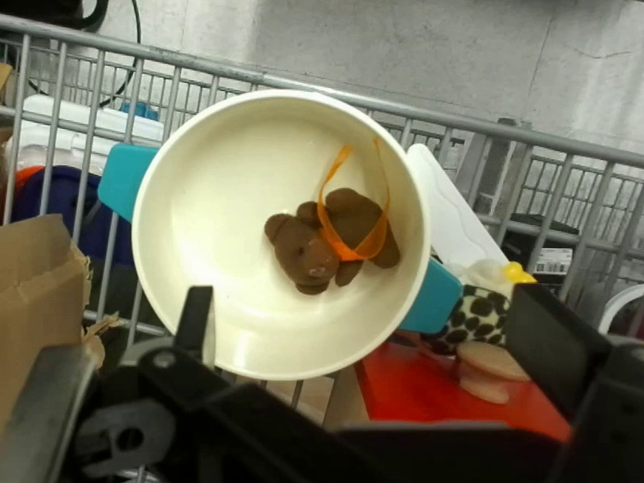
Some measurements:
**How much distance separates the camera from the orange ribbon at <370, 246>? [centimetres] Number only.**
25.9

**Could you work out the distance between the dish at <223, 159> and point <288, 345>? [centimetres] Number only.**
9.4

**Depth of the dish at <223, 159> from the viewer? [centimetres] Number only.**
25.8

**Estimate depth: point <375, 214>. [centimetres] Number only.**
25.5

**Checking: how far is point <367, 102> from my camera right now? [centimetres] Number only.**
27.5

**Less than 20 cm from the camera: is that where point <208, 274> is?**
No.

